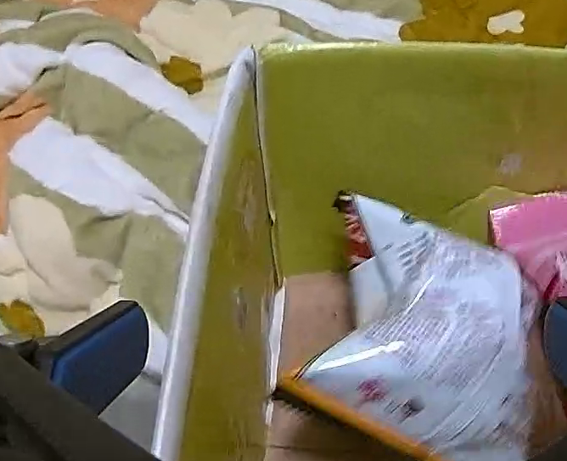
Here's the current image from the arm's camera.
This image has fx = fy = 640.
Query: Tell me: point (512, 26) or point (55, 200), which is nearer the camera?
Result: Point (55, 200)
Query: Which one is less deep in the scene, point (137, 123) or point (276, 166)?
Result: Point (276, 166)
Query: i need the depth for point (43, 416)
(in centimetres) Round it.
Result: 8 centimeters
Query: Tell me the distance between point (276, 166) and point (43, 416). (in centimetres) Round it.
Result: 21 centimeters
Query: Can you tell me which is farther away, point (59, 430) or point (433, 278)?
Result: Point (433, 278)
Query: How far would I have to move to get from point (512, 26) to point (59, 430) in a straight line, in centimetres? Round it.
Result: 73 centimeters
